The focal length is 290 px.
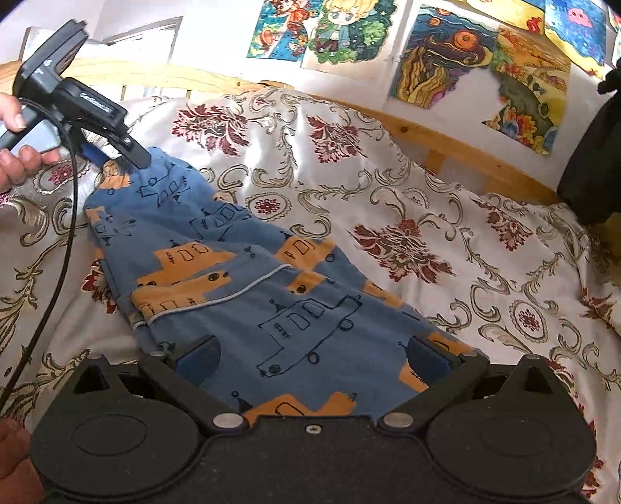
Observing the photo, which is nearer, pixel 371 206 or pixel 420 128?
pixel 371 206

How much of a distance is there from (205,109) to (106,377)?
54.0cm

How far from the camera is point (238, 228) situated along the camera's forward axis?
29.1cm

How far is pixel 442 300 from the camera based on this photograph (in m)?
0.30

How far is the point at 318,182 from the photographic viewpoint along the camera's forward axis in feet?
1.65

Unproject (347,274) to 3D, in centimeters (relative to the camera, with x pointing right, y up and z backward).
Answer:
(3.2, -0.7, -28.0)

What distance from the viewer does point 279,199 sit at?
418mm

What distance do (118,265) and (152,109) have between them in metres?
0.33

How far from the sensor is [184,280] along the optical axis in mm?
208

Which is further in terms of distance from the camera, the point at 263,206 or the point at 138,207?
the point at 263,206

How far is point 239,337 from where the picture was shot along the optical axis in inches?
6.93

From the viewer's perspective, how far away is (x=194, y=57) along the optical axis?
93.3 cm

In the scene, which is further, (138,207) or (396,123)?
(396,123)

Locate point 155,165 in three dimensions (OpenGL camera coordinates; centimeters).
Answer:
(-19.2, 12.2, -29.6)

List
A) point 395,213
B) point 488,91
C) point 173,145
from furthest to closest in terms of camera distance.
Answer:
point 488,91
point 395,213
point 173,145

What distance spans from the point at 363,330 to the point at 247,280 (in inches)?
3.78

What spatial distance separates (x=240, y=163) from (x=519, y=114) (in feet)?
2.60

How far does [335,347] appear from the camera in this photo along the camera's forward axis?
192 millimetres

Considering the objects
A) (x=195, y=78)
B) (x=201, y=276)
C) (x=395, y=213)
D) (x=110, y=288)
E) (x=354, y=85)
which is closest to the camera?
(x=110, y=288)

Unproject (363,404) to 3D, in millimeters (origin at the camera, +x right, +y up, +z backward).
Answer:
(29, -81, -157)

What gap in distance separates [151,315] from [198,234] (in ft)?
0.46

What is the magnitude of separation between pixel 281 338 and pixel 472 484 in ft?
0.53

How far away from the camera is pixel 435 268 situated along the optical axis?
35.8 cm
